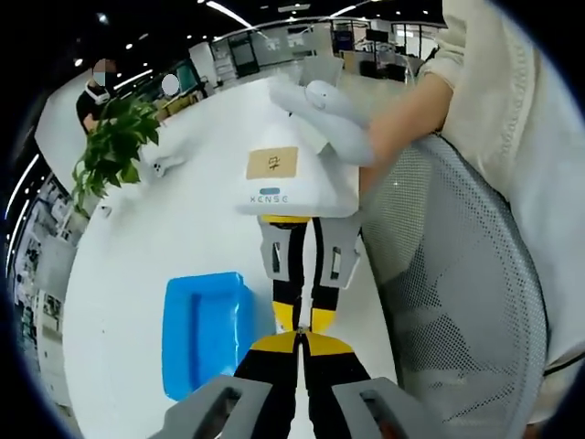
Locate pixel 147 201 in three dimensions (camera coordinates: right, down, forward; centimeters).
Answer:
(-46.1, -10.8, 42.8)

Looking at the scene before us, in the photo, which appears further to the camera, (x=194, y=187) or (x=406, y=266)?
(x=194, y=187)

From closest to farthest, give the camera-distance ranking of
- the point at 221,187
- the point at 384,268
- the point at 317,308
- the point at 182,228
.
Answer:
1. the point at 317,308
2. the point at 384,268
3. the point at 182,228
4. the point at 221,187

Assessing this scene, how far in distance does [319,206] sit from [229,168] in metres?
0.414

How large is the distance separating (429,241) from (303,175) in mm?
213

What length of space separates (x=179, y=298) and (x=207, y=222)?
0.162 meters

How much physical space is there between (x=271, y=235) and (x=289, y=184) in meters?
0.085

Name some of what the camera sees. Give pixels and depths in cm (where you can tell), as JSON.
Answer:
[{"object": "grey mesh chair", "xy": [458, 302]}, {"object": "container", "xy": [205, 335], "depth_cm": 22.3}]

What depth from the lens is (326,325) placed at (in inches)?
6.41

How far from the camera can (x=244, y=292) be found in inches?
8.77

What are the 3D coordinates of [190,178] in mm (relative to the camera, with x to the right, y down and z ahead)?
(-299, -158, 433)

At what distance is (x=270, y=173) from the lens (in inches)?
3.19

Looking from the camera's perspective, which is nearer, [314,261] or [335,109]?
[335,109]

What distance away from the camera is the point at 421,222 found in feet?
0.724

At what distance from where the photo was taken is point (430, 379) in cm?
14.3

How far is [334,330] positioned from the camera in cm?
21.5

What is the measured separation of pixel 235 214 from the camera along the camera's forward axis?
336 mm

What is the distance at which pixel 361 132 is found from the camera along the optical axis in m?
0.069
